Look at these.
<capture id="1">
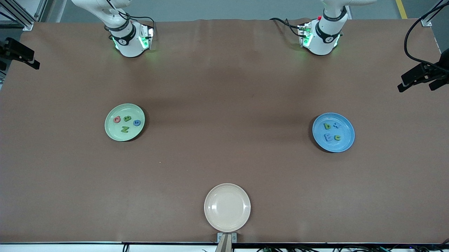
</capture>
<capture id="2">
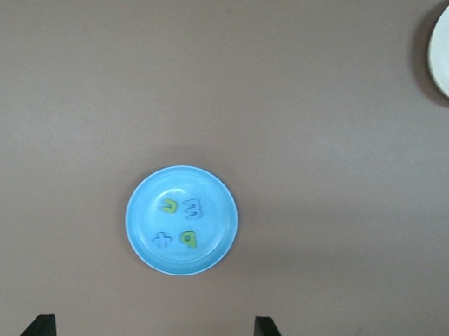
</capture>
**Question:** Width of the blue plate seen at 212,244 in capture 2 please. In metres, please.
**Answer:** about 0.202 m

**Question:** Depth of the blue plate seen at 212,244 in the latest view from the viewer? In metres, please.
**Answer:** about 0.627 m

